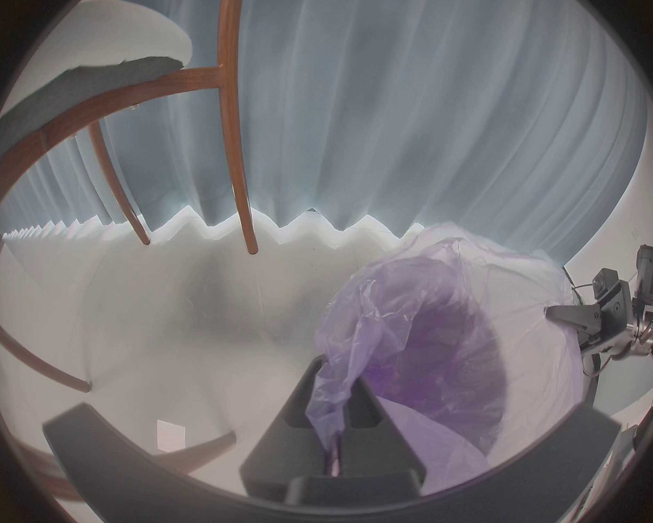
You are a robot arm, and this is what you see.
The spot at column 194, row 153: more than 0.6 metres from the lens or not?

No

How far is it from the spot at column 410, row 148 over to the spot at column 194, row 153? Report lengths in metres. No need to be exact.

0.53 metres

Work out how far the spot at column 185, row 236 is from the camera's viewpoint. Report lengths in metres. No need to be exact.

0.47 metres

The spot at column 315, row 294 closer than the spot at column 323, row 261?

Yes

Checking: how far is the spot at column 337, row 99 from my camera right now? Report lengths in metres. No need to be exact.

0.33 metres

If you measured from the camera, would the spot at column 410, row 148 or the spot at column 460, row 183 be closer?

The spot at column 410, row 148

